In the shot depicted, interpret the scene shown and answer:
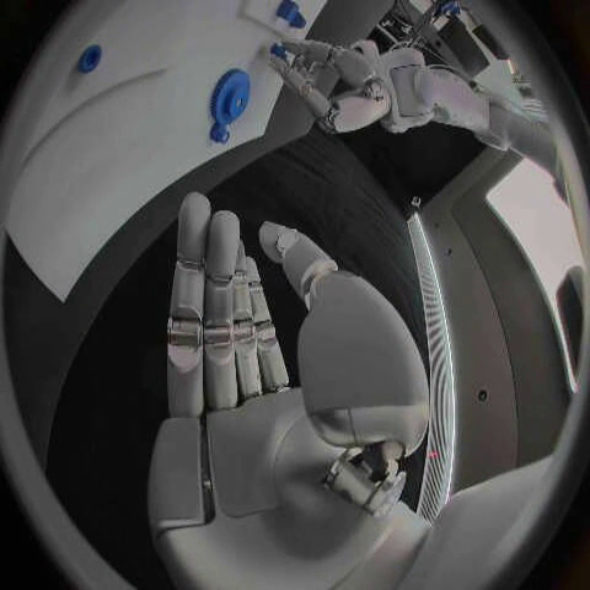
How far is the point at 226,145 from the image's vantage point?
0.719ft

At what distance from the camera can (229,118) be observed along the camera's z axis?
157 mm

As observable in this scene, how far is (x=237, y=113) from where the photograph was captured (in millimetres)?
161

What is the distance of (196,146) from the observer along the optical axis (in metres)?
0.160

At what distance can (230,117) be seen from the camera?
0.516 ft

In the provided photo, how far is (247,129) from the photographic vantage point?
0.783 feet

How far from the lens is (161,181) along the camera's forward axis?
14.2 centimetres
